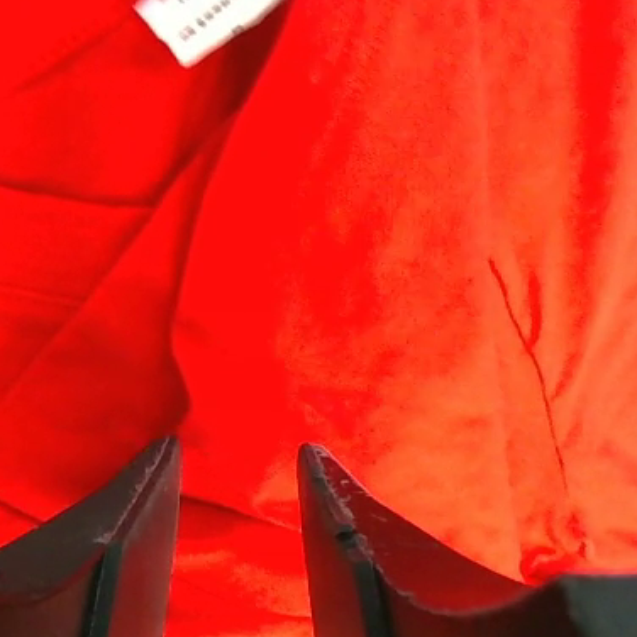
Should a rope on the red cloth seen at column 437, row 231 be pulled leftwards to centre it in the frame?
yes

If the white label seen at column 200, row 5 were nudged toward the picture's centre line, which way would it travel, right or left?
right

